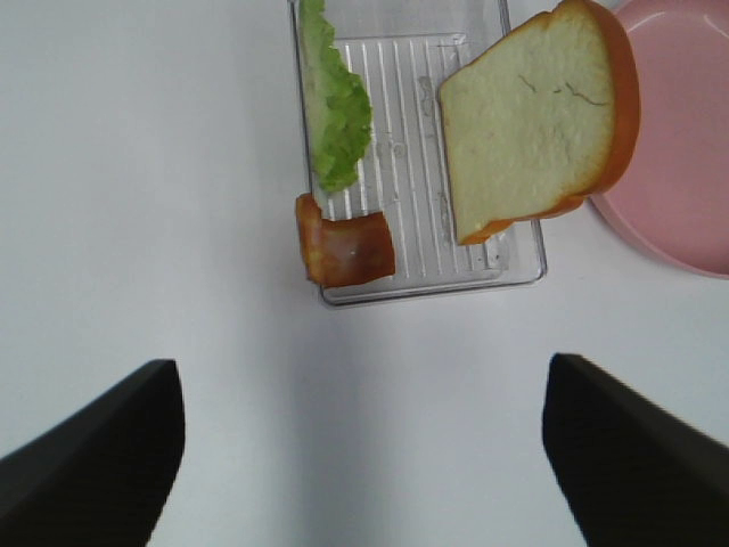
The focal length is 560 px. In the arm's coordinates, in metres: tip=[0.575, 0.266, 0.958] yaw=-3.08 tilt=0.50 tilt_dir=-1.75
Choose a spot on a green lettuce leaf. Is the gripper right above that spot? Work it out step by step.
Green lettuce leaf: at (337, 107)
Spot straight below the gripper: (305, 344)
Offset right in the image: about 0.010 m
Offset up in the image: about 0.126 m
Image right, in the arm's axes = (cos(yaw), sin(yaw)) = (cos(-3.08), sin(-3.08)) = (-0.998, -0.062)
Image up, in the arm's axes = (-sin(yaw), cos(yaw)) = (0.062, -0.998)
Move = offset right * image right + offset up * image up = 0.010 * (-0.998, -0.062) + 0.126 * (0.062, -0.998) = (-0.002, -0.126) m
Target = tip + move = (0.575, 0.266) + (-0.002, -0.126) = (0.573, 0.140) m
Distance to move = sqrt((-0.002)^2 + (-0.126)^2) = 0.126 m
Lined up (within 0.02 m)? 0.126 >= 0.02, so no
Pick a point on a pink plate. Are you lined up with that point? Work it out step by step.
Pink plate: at (669, 202)
Spot straight below the gripper: (305, 344)
Offset right in the image: about 0.249 m
Offset up in the image: about 0.100 m
Image right, in the arm's axes = (cos(yaw), sin(yaw)) = (cos(-3.08), sin(-3.08)) = (-0.998, -0.062)
Image up, in the arm's axes = (-sin(yaw), cos(yaw)) = (0.062, -0.998)
Move = offset right * image right + offset up * image up = 0.249 * (-0.998, -0.062) + 0.100 * (0.062, -0.998) = (-0.242, -0.115) m
Target = tip + move = (0.575, 0.266) + (-0.242, -0.115) = (0.333, 0.151) m
Distance to move = sqrt((-0.242)^2 + (-0.115)^2) = 0.268 m
Lined up (within 0.02 m)? 0.268 >= 0.02, so no
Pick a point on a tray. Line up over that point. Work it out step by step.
Tray: at (403, 63)
Spot straight below the gripper: (305, 344)
Offset right in the image: about 0.063 m
Offset up in the image: about 0.189 m
Image right, in the arm's axes = (cos(yaw), sin(yaw)) = (cos(-3.08), sin(-3.08)) = (-0.998, -0.062)
Image up, in the arm's axes = (-sin(yaw), cos(yaw)) = (0.062, -0.998)
Move = offset right * image right + offset up * image up = 0.063 * (-0.998, -0.062) + 0.189 * (0.062, -0.998) = (-0.051, -0.193) m
Target = tip + move = (0.575, 0.266) + (-0.051, -0.193) = (0.524, 0.073) m
Distance to move = sqrt((-0.051)^2 + (-0.193)^2) = 0.200 m
Lined up before moving (within 0.02 m)? 0.200 >= 0.02, so no
